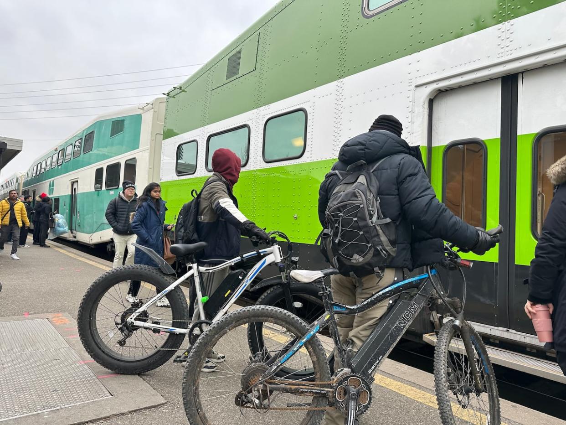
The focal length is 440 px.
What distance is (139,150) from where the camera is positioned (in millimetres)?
9367

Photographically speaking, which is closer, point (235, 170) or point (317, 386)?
point (317, 386)

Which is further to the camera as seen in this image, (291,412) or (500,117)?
(500,117)

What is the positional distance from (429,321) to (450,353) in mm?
1321

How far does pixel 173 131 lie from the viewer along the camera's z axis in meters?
7.94

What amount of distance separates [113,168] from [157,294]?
836 cm

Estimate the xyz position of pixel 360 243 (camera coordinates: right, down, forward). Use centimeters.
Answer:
(39, 16, 224)

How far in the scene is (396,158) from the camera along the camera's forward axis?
238cm

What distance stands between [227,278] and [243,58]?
399 centimetres

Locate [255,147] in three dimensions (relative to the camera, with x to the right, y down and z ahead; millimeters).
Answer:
(-352, -823, 5594)

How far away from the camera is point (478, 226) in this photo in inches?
138

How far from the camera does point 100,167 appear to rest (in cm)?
1160

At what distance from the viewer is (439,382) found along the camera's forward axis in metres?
2.15

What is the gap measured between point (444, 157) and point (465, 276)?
99cm

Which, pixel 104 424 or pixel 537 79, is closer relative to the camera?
pixel 104 424

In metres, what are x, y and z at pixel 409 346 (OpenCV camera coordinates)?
(1.37, 1.45, 4.75)

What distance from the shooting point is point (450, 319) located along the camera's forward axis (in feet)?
7.80

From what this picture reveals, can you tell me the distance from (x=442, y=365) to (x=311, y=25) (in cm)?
402

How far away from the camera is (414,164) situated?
2359 millimetres

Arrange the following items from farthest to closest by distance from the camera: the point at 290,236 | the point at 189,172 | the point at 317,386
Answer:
1. the point at 189,172
2. the point at 290,236
3. the point at 317,386

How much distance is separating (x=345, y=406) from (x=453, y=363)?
0.62m

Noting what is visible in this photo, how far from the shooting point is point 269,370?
88.4 inches

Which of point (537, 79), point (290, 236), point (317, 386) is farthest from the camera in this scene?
point (290, 236)
